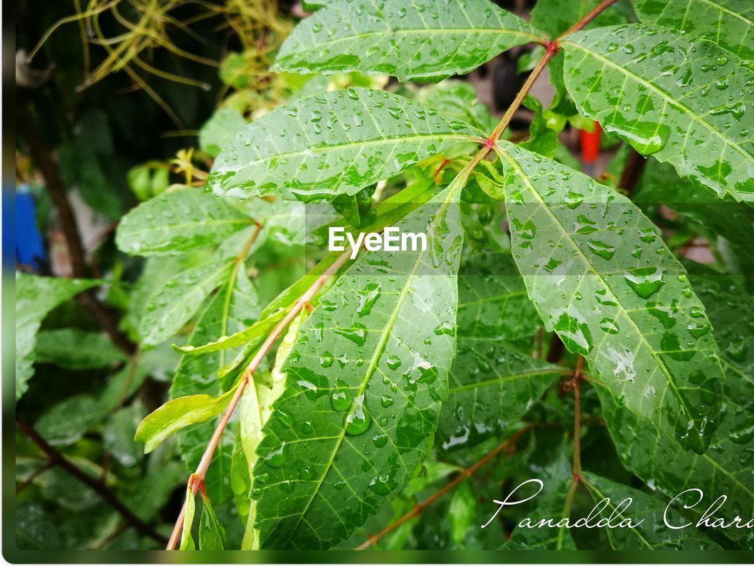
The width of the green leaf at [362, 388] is 0.035 m.
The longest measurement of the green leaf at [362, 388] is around 0.089 m.
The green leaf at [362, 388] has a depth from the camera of 0.165 m.
